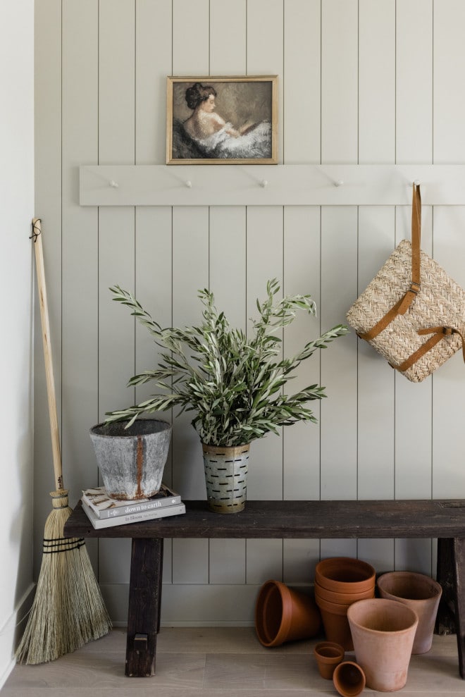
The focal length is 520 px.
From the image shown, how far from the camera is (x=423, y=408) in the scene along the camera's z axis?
5.70 ft

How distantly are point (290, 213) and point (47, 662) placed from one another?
156 centimetres

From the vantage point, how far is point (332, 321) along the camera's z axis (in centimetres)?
172

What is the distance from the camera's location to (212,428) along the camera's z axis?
1501 millimetres

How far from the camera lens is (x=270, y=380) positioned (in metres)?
1.47

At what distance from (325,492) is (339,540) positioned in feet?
0.58

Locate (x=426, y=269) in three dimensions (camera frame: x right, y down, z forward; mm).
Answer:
(600, -244, 1609)

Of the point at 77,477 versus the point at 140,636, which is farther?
the point at 77,477

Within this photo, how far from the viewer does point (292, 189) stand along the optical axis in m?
1.68

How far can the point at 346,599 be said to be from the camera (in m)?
1.54

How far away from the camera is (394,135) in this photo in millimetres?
1701

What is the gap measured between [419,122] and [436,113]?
0.20 ft

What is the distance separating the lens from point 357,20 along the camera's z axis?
1.69 metres

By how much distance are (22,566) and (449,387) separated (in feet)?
4.92

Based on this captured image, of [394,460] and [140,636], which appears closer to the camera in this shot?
[140,636]

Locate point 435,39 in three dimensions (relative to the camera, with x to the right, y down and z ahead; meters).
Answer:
(0.66, -1.00, 1.69)

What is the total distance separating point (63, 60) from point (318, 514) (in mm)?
1649

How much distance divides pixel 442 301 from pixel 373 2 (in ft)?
3.27

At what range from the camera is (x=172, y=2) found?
66.1 inches

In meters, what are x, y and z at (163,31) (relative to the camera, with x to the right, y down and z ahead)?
(-0.22, -1.02, 1.68)
